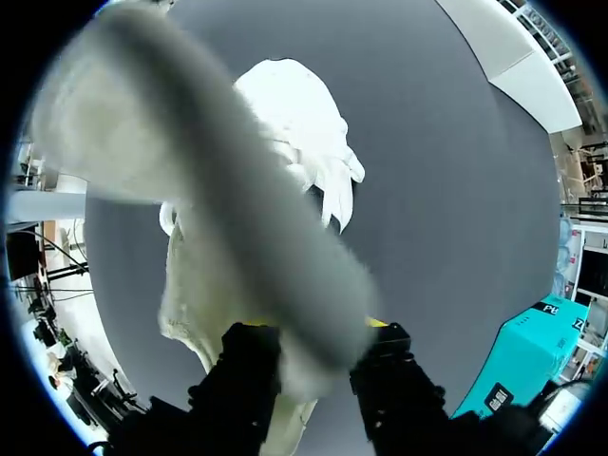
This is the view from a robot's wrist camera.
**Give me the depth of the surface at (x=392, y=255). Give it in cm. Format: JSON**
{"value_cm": 17.5}

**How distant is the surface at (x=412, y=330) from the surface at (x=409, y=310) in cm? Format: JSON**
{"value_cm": 2.8}

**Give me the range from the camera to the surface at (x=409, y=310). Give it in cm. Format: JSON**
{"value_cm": 18.0}

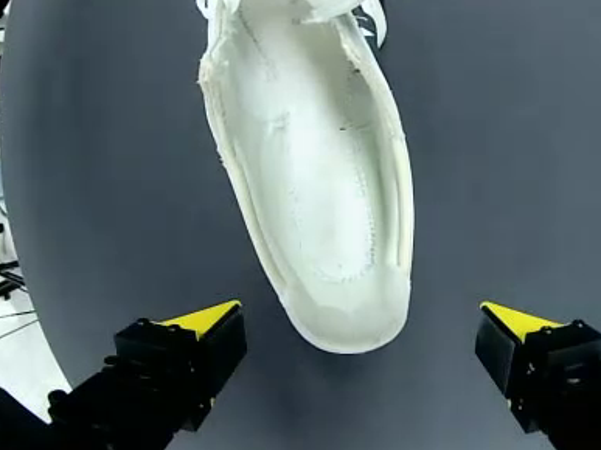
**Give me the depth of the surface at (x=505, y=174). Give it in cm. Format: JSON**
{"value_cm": 20.2}

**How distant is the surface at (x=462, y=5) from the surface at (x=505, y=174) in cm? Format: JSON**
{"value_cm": 13.5}

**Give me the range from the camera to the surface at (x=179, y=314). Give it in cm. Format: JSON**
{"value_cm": 25.0}

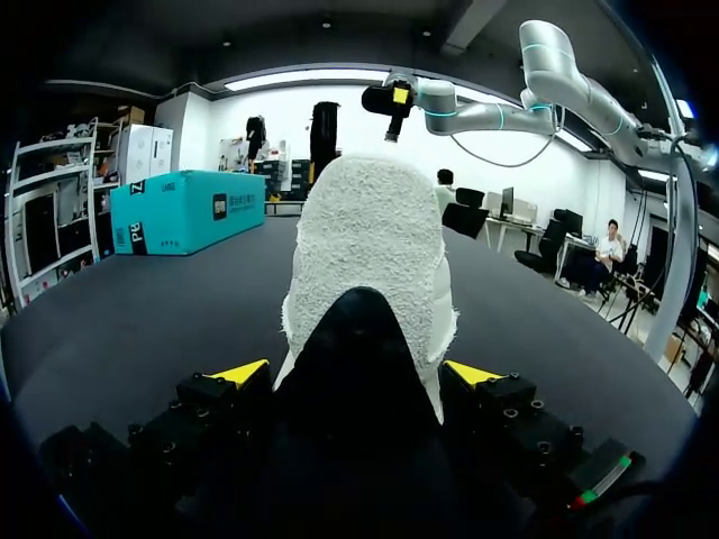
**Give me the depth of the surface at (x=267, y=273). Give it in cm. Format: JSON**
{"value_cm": 30.2}

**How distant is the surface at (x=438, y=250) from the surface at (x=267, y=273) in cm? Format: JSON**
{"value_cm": 27.2}

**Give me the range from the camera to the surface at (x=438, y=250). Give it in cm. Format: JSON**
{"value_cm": 7.1}

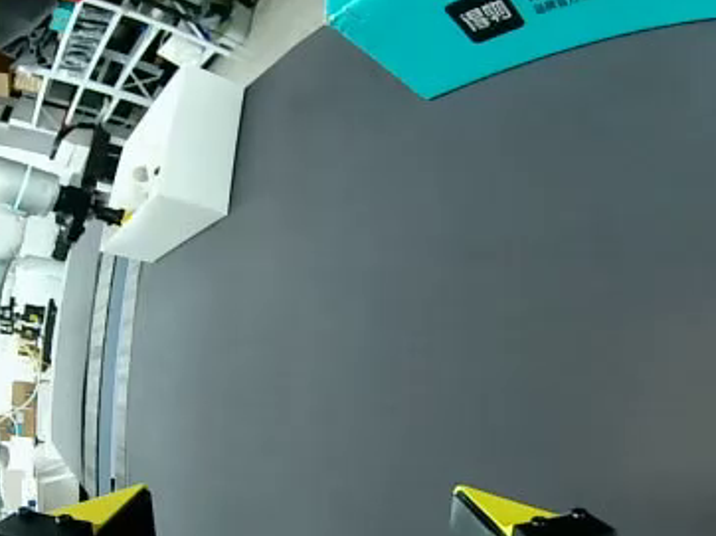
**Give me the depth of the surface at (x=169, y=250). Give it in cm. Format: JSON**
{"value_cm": 85.2}

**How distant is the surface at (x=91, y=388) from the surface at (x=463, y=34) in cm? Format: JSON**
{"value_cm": 151.1}

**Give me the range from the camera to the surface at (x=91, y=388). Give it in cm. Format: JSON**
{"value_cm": 122.1}

